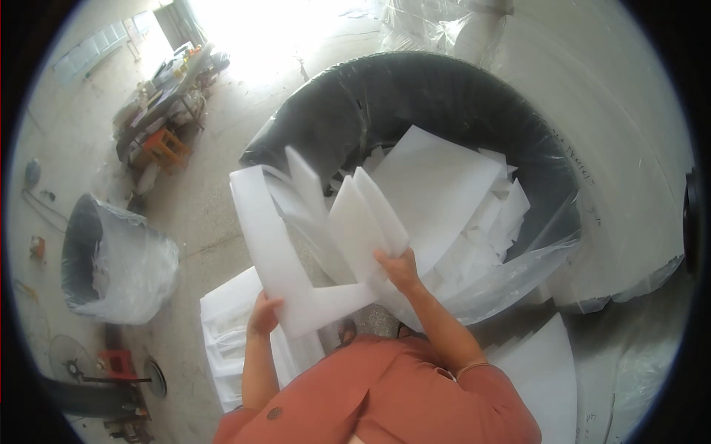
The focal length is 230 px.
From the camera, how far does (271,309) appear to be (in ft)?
1.524

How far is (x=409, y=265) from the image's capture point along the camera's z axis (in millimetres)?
448

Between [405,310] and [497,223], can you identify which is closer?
[405,310]

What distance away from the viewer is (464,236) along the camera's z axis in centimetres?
80.0

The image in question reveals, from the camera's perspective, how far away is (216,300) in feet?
3.495

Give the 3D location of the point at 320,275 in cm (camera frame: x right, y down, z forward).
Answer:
(-21.4, 34.6, 148.2)

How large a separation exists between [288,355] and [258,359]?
0.453 meters

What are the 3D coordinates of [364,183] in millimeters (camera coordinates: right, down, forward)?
(26, -87, 485)

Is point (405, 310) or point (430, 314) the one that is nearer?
point (430, 314)

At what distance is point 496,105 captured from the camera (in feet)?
2.385

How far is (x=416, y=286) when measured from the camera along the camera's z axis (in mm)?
426

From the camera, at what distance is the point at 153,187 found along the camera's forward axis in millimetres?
2010

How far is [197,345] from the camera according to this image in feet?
4.135

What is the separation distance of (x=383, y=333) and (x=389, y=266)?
103.3 centimetres

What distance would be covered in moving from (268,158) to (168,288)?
1676mm

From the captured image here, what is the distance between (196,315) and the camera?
1405 millimetres

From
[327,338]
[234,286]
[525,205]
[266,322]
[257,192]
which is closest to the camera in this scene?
[266,322]

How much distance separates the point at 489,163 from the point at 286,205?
2.678 feet

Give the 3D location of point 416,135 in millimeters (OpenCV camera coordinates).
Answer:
(301, -414, 989)

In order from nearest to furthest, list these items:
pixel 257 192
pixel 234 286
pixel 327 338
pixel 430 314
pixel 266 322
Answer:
pixel 430 314 < pixel 266 322 < pixel 257 192 < pixel 234 286 < pixel 327 338

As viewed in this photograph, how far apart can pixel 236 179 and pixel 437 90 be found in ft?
2.971

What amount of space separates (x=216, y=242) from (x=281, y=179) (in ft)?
4.609

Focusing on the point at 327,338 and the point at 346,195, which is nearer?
the point at 346,195
